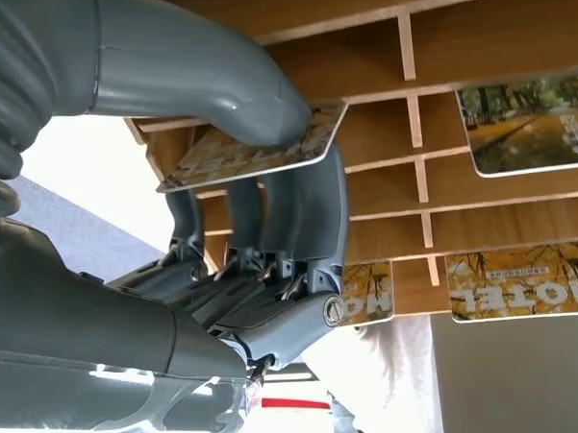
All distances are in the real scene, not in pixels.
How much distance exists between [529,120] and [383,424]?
21.10 inches

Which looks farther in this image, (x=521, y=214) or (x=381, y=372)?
(x=381, y=372)

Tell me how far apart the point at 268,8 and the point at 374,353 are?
52.8 cm

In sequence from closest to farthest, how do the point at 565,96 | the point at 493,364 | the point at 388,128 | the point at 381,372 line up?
the point at 565,96, the point at 388,128, the point at 493,364, the point at 381,372

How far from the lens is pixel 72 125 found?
0.291 meters

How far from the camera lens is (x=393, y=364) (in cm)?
57.2

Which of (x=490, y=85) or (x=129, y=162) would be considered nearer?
(x=490, y=85)

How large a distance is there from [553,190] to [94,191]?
346mm

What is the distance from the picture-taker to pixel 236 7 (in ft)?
0.419

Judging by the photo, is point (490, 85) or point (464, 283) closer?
point (490, 85)

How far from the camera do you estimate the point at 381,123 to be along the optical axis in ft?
0.517

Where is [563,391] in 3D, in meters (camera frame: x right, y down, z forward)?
(0.184, 0.117, 0.266)

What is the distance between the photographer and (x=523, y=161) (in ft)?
0.341

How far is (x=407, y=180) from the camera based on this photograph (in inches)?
6.57

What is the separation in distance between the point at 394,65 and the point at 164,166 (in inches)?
3.73

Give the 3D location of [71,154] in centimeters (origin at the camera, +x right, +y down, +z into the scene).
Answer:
(-16.5, -4.7, 32.1)

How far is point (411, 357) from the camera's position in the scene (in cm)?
58.4

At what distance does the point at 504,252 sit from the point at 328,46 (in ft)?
0.355

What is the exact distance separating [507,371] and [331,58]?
0.262 m

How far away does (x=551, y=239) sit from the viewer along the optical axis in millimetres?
161

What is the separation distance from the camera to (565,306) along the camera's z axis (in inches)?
5.51

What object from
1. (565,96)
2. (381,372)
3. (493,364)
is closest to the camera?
(565,96)

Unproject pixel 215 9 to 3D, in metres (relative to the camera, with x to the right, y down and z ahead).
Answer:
(-0.023, -0.064, 0.130)
